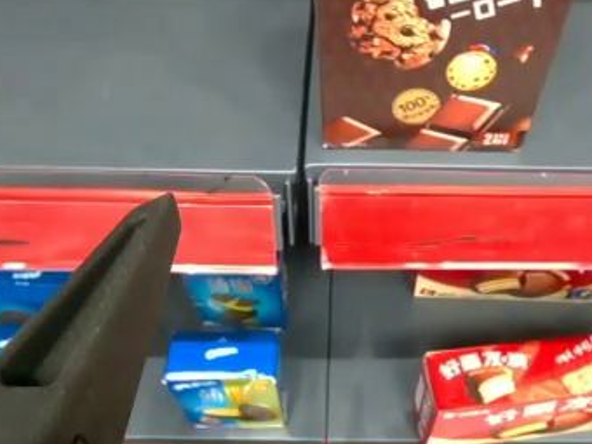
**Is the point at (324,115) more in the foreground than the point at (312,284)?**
yes

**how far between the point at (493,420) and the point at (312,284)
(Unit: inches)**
10.2 in

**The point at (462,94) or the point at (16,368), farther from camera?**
the point at (462,94)

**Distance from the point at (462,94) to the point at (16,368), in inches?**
7.6 in

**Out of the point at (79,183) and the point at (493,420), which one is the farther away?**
the point at (493,420)

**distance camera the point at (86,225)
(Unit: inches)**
10.7 in

